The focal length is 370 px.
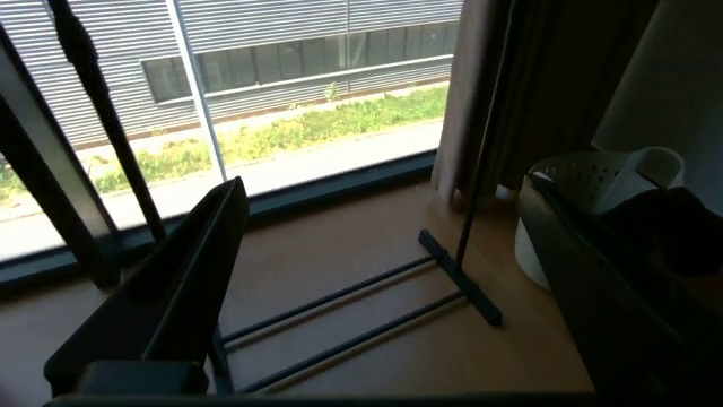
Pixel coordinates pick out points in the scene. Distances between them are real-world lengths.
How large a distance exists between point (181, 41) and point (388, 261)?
0.95 meters

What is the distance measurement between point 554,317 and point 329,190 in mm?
925

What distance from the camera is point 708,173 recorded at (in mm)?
1316

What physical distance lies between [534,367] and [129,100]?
4.632 feet

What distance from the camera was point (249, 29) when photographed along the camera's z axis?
1.09 meters

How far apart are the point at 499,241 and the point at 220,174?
3.558 feet

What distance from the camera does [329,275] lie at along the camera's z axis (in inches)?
50.19

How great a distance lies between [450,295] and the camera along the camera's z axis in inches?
47.31

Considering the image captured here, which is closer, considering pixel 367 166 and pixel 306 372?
pixel 306 372

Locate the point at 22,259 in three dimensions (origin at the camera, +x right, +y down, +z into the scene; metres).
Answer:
(-1.168, 0.191, 1.272)

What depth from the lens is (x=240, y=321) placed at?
3.707ft

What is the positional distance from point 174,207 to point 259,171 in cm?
33.2

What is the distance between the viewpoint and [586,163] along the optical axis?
122.5 cm

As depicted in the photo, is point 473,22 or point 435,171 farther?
point 435,171

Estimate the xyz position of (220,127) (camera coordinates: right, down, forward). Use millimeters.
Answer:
(-467, -263, 1254)

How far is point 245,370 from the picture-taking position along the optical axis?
1.02 m

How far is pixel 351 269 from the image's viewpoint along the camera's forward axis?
50.96 inches

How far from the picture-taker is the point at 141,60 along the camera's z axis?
104.4 cm

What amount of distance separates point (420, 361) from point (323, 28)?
41.56 inches

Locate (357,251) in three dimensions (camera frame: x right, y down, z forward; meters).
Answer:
(-0.003, 0.172, 1.360)
